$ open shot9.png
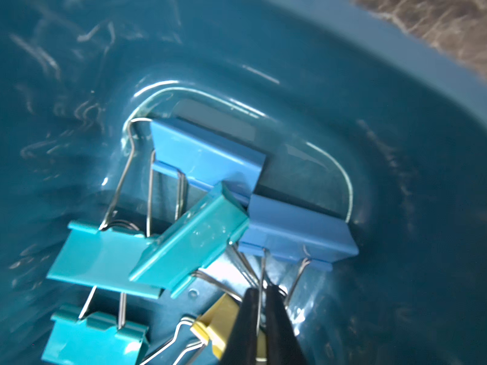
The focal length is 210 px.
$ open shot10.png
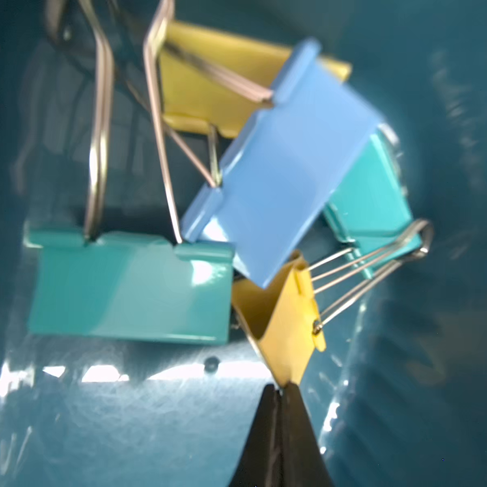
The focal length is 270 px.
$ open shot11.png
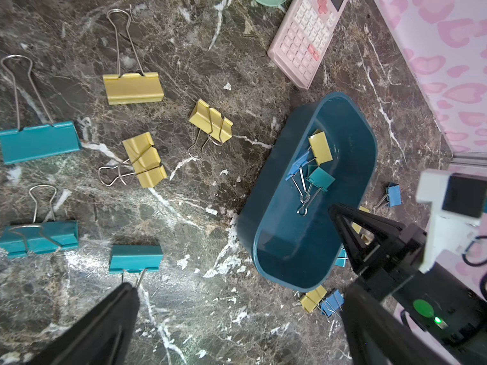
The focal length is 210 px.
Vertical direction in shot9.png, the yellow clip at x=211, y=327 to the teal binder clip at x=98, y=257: up.
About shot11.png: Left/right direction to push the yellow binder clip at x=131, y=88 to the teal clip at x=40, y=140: left.
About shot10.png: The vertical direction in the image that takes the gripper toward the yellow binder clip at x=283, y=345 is up.
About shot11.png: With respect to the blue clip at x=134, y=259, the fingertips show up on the right side of the frame.
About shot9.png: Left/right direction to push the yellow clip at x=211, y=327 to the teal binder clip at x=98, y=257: left.
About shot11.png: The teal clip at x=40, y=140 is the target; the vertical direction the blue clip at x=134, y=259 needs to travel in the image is up.
